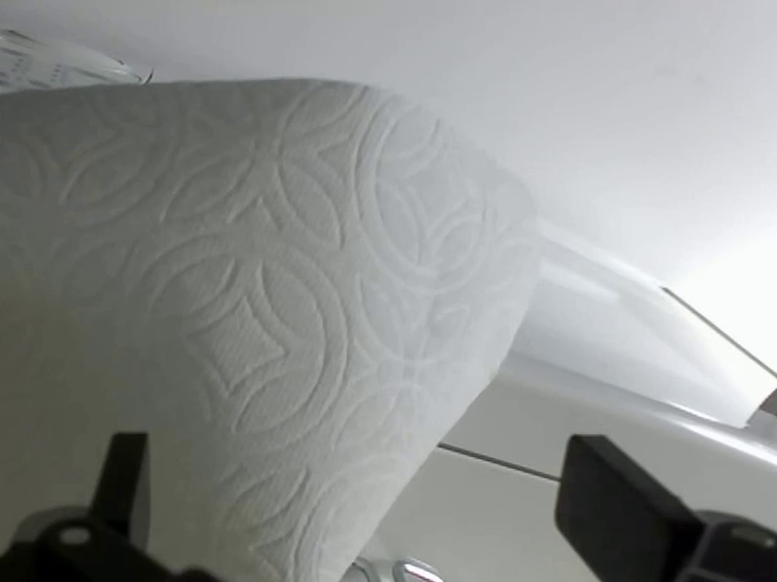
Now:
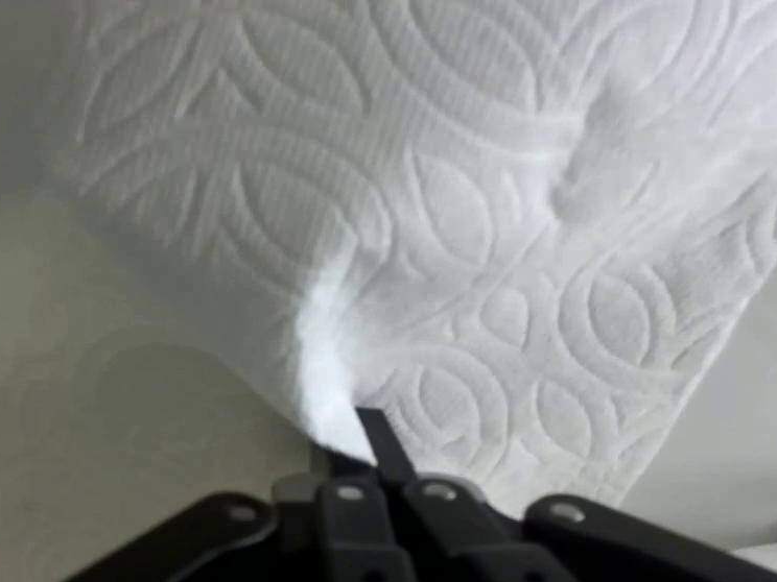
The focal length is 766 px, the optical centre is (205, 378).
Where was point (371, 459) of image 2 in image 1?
moved
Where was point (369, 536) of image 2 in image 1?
on the gripper
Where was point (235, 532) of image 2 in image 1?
on the gripper
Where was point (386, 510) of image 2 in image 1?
on the gripper
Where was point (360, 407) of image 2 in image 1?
moved
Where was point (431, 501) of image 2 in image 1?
on the gripper
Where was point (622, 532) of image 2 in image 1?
on the gripper
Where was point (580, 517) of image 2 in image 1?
on the gripper
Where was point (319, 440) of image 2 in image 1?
moved
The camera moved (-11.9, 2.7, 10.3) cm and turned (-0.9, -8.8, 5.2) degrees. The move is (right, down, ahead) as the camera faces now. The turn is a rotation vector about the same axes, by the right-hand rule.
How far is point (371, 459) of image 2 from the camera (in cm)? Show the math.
Same point in image 1: it moved, so can't triangulate
Depth ≈ 14.3 cm
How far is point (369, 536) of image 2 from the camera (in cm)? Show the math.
Same point in image 1: it moves with the camera, so can't triangulate
Depth ≈ 11.0 cm
